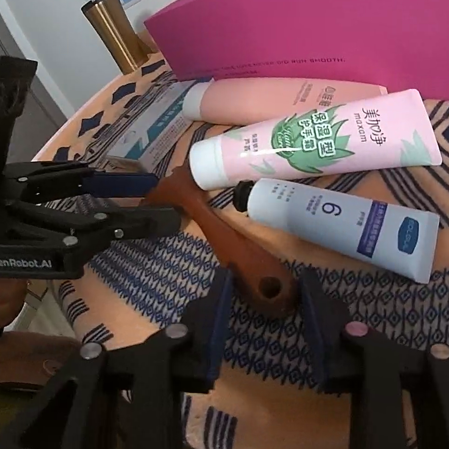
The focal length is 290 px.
If the photo were rotated 90 degrees clockwise, would the pink aloe tube @ (313, 140) appear below or above the gold flask?
Answer:
below
Moving straight at a fixed speed, which of the gold flask or the pink aloe tube @ (313, 140) would take the camera more seconds to touch?
Answer:
the gold flask
As a diptych made by cutting this image in two, which panel omits the small white tube @ (345, 228), right or left?
Answer:
left
Which of the small white tube @ (345, 228) or the gold flask could be slid right, as the camera sees it, without getting any closer to the other?
Answer:
the small white tube
When rendering a z-buffer whose values increase with distance from the camera, which has the larger value, the gold flask or the small white tube @ (345, 228)?
Answer:
the gold flask
